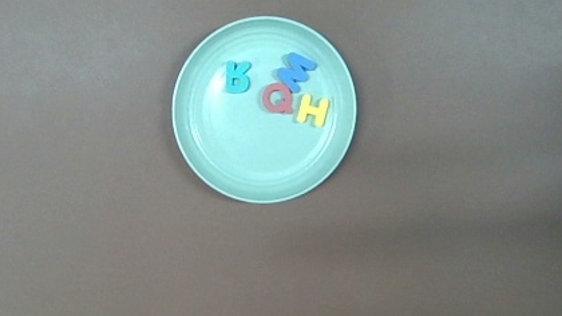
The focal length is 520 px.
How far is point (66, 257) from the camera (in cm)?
63.4
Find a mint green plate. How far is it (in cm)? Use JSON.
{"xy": [257, 155], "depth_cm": 59.4}
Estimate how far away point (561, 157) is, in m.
0.596
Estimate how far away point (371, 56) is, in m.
0.574
